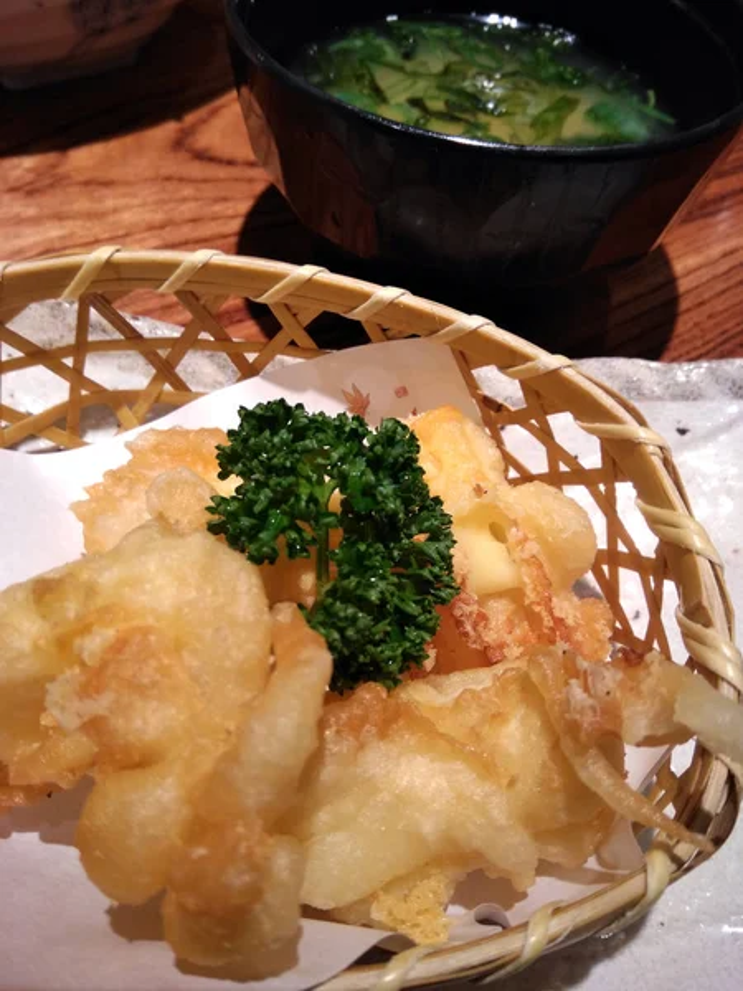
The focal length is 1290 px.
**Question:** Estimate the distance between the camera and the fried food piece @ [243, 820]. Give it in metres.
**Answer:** roughly 0.225m

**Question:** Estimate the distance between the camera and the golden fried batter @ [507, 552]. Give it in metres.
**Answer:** roughly 0.285m

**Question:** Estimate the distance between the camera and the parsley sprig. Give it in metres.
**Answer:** roughly 0.271m

